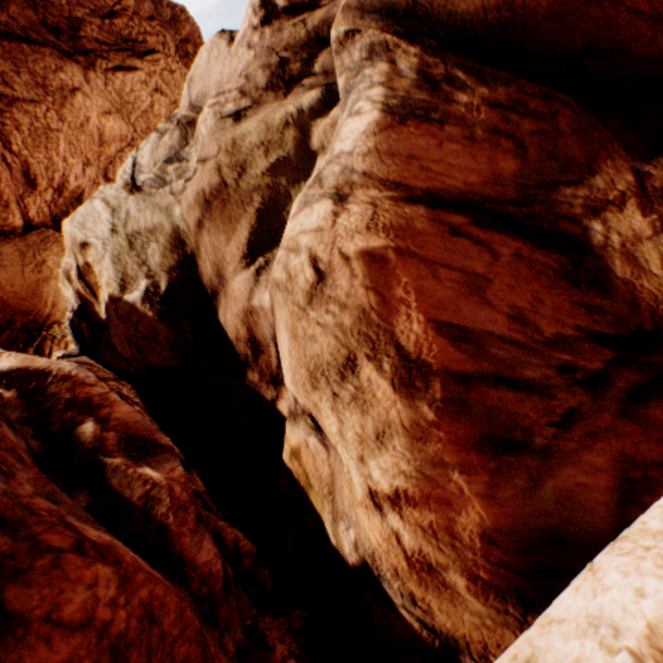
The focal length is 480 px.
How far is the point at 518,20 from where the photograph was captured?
682cm

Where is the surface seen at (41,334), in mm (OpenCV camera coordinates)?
(-14819, 216, 24304)

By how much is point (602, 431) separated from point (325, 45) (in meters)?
9.00

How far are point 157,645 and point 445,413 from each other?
3.06 metres

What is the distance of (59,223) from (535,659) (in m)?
29.3

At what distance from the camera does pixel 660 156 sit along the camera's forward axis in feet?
21.3

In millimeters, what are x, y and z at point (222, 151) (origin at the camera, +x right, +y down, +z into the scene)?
(-1910, -3108, 8611)

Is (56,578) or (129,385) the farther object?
(129,385)

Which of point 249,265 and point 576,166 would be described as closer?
point 576,166

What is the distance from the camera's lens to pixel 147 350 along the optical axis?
913 centimetres

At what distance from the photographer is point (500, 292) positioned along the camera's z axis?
536cm

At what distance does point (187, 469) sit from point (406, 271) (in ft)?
17.0

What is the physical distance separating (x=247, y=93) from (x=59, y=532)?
9.42 metres

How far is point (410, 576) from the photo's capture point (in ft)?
15.6

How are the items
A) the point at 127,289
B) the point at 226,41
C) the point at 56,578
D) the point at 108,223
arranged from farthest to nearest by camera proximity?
the point at 226,41 → the point at 108,223 → the point at 127,289 → the point at 56,578

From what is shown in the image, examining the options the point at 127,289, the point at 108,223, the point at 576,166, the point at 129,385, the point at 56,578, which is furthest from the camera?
the point at 108,223

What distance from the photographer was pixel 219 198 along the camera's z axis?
8293 mm

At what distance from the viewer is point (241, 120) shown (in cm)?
931

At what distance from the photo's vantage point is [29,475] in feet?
10.5

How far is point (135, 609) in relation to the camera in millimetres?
2849

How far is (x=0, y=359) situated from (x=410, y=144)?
5.54m

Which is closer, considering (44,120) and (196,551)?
(196,551)

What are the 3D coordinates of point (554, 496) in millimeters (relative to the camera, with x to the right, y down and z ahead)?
(2237, 1661, 4719)
